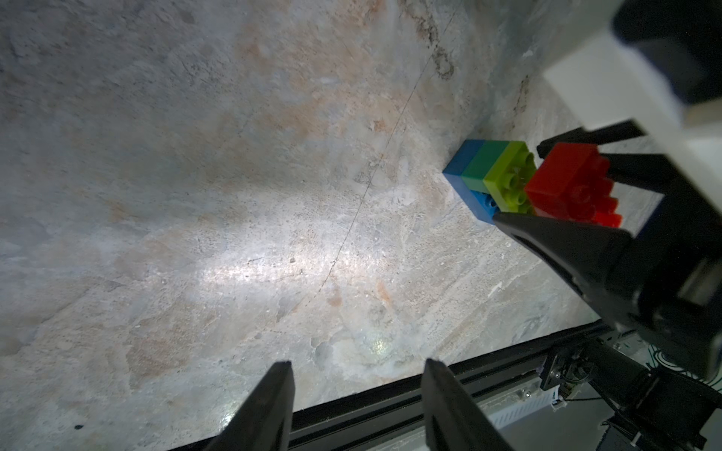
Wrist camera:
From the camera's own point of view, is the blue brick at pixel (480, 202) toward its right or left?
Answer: right
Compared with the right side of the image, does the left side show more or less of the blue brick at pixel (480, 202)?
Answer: less
